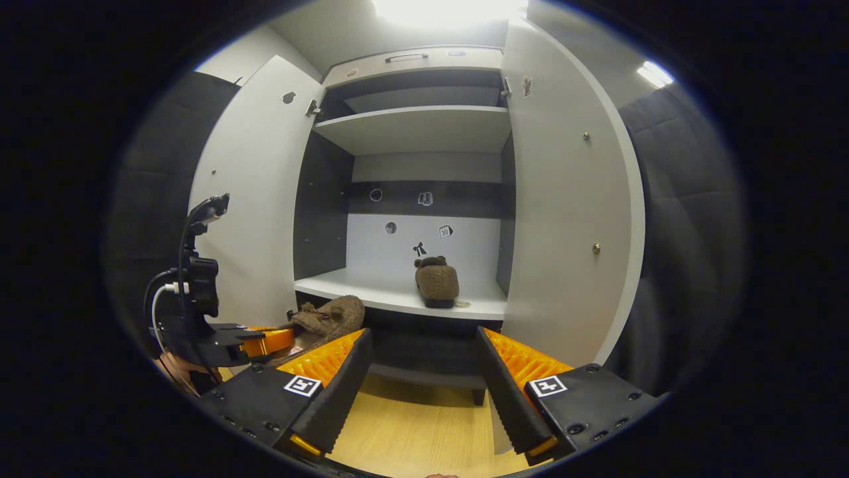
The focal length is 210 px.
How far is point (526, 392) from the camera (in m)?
0.063
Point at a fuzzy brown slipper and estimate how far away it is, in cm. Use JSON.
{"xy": [331, 320], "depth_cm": 28.3}
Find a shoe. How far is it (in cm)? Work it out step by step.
Pixel: (438, 284)
Opposite edges: (416, 285), (458, 280)
Apparent span = sqrt((458 - 416)**2 + (285 - 280)**2) = 42 px
Real span ~ 8.6 cm
Depth = focal length * real span / apparent span = 210 * 8.6 / 42 = 43.0 cm
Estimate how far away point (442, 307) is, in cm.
39.1
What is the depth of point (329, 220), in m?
0.619
